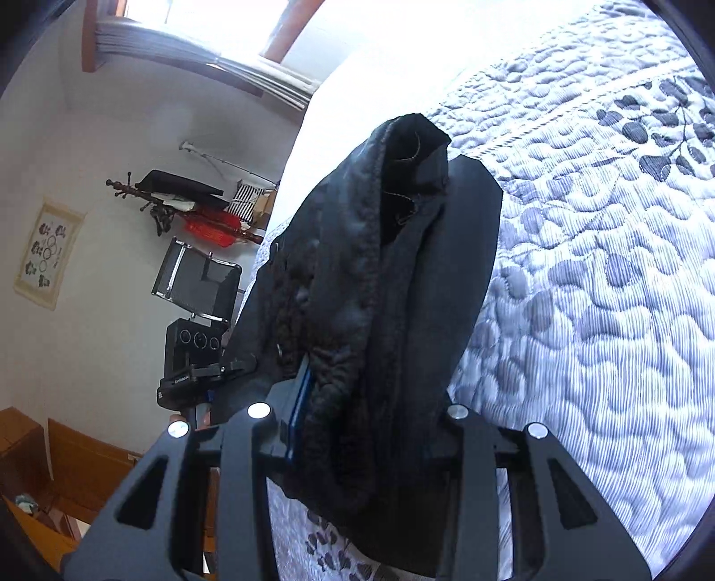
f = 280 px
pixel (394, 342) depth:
3.8 in
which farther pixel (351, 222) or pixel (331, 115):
pixel (331, 115)
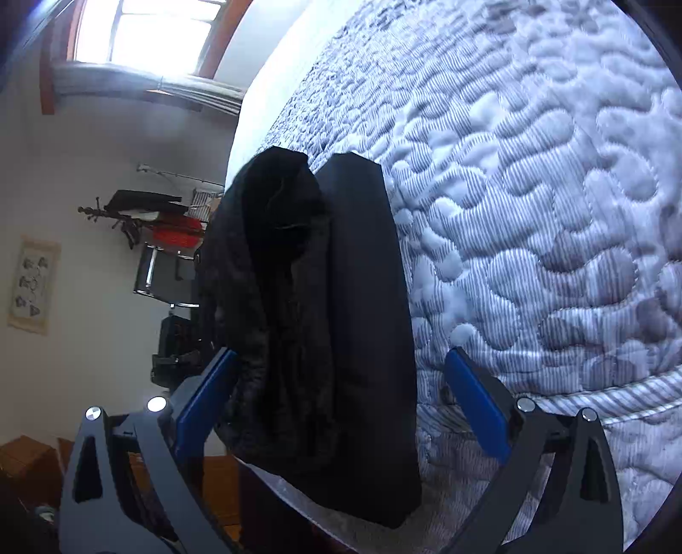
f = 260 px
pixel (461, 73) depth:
4.4 in
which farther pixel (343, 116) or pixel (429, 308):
pixel (343, 116)
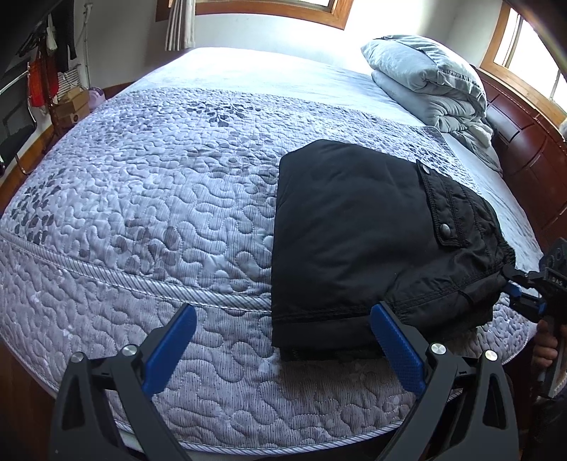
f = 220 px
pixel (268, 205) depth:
10.8 in
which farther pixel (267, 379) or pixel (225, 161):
pixel (225, 161)
